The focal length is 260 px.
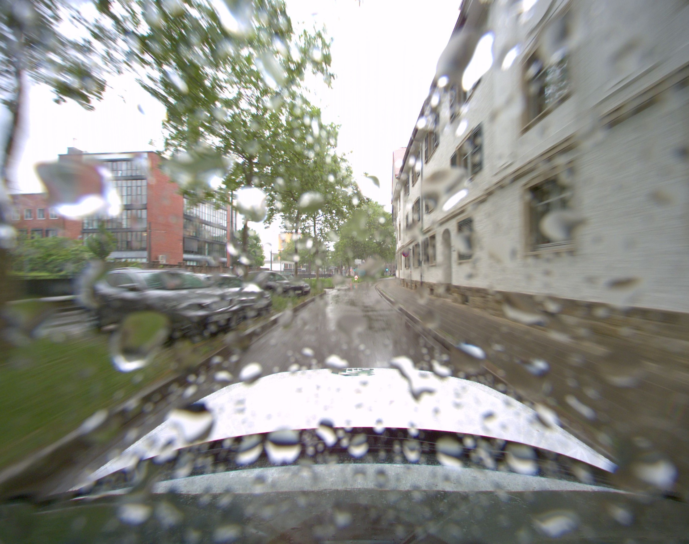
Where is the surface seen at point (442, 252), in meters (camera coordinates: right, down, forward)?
(4.53, -0.86, 12.51)

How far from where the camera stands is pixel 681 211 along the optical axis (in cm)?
330

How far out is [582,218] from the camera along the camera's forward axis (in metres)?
4.69

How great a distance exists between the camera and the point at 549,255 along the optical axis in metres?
5.49

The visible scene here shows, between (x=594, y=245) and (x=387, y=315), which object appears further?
(x=387, y=315)

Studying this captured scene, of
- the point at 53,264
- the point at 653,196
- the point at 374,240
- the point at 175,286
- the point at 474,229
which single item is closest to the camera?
the point at 653,196

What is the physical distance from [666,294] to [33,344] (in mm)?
8885

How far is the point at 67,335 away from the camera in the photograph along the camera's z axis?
4264mm

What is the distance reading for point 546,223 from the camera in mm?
6250

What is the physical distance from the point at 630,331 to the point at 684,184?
204cm

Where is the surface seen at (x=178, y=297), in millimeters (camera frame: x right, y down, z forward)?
(-3353, 526, 5068)

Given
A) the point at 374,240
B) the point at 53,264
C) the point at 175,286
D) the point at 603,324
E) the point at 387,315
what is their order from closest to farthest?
the point at 603,324 → the point at 175,286 → the point at 387,315 → the point at 53,264 → the point at 374,240

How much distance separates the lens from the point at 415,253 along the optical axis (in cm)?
1878

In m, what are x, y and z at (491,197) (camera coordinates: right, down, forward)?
(4.24, -2.16, 7.70)

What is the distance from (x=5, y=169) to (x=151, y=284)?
2.53 m

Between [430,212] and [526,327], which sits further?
[430,212]

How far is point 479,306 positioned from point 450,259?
12.2 feet

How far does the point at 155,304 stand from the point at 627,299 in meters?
8.10

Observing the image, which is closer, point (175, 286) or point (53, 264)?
point (175, 286)

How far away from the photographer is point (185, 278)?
5.23m

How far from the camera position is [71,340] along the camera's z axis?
12.7 feet

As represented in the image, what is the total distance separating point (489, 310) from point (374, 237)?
5089cm

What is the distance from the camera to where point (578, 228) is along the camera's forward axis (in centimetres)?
474
